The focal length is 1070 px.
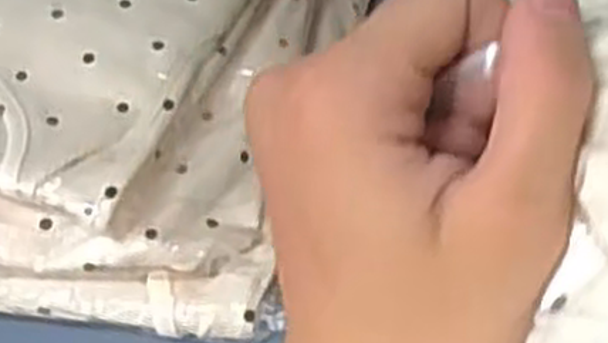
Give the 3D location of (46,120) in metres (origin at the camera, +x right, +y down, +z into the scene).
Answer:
(-0.103, -0.021, 0.430)

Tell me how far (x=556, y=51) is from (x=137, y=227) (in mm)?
227

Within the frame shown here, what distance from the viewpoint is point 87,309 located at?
426 mm

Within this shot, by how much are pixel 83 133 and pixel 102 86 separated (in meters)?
0.025

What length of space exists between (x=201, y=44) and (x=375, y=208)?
24.9 centimetres

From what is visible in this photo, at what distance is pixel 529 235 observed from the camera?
0.733 feet

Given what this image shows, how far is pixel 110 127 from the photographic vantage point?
1.408ft

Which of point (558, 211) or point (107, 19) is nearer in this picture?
point (558, 211)

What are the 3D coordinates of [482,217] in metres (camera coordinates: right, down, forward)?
(0.037, 0.009, 0.224)

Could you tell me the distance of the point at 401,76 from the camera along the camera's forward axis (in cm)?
23.1

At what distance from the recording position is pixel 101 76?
443mm

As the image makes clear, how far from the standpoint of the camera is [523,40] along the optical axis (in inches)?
9.04

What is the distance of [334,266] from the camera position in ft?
0.780

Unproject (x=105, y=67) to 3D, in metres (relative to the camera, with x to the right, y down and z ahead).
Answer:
(-0.083, -0.043, 0.446)

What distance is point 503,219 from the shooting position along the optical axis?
22.3 centimetres

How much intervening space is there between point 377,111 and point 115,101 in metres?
0.228

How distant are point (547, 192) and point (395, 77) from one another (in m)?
0.040

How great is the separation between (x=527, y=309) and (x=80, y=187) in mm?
224

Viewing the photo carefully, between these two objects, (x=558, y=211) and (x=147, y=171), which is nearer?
(x=558, y=211)

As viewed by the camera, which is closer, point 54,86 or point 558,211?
point 558,211

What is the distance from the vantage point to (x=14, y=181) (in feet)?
1.353
